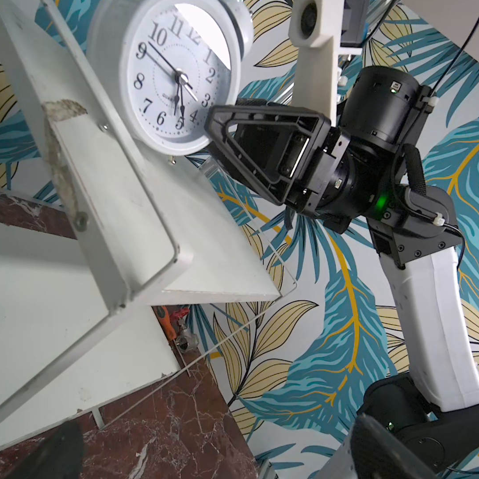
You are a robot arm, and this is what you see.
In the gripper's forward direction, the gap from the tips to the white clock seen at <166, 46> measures 13.0 cm.
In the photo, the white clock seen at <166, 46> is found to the left of the gripper.
